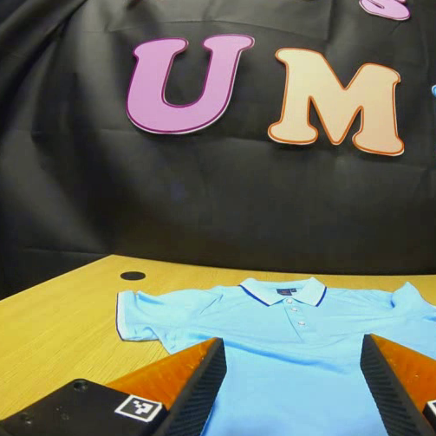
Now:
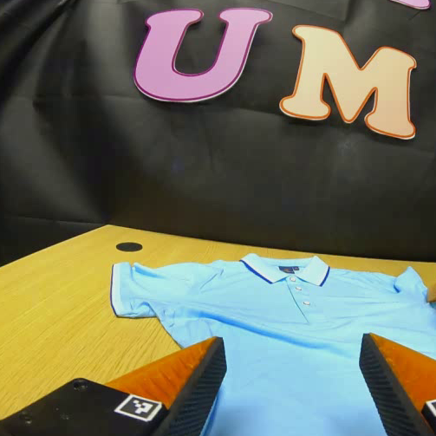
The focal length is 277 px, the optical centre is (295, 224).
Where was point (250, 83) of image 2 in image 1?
[239, 111]
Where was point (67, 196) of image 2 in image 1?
[70, 228]
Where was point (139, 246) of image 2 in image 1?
[143, 275]
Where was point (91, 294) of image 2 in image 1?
[98, 320]
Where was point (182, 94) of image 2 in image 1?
[174, 125]
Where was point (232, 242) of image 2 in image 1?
[231, 268]
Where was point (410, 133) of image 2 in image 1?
[399, 150]
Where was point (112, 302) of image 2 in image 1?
[117, 327]
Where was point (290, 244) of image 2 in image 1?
[288, 268]
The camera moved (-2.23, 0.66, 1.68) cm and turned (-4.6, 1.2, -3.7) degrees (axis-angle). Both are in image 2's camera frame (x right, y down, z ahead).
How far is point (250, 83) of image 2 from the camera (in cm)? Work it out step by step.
Same point in image 1: (239, 111)
Lens distortion: too large to triangulate
Estimated depth ≈ 53.7 cm
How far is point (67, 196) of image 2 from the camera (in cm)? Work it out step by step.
Same point in image 1: (70, 228)
Lens distortion: too large to triangulate
Estimated depth ≈ 52.5 cm
